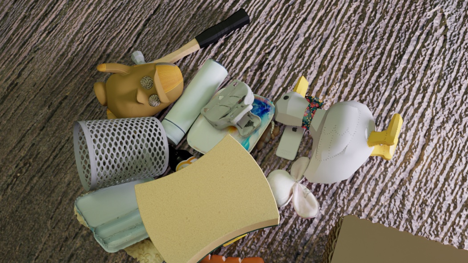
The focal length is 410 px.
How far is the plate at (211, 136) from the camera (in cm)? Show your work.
Opposite edges: (186, 141), (274, 109)
Actual size parallel to the image plane ≈ 22.4 cm
Apparent size = √((274 − 186)² + (141 − 109)²) = 94 px
Distance from the camera = focal length × actual size ÷ apparent size = 410 × 22.4 ÷ 94 = 97.7 cm
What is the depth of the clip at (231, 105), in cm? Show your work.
Opposite edges: (211, 125), (250, 88)
Actual size parallel to the image plane ≈ 12.5 cm
Apparent size = √((250 − 211)² + (125 − 88)²) = 54 px
Distance from the camera = focal length × actual size ÷ apparent size = 410 × 12.5 ÷ 54 = 94.9 cm
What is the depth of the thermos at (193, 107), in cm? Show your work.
Opposite edges: (220, 63), (167, 137)
Actual size parallel to the image plane ≈ 22.7 cm
Apparent size = √((220 − 167)² + (137 − 63)²) = 91 px
Distance from the camera = focal length × actual size ÷ apparent size = 410 × 22.7 ÷ 91 = 102.3 cm
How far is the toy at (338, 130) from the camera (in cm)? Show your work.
Opposite edges: (275, 104), (395, 151)
Actual size parallel to the image plane ≈ 27.7 cm
Apparent size = √((395 − 275)² + (151 − 104)²) = 129 px
Distance from the camera = focal length × actual size ÷ apparent size = 410 × 27.7 ÷ 129 = 88.0 cm
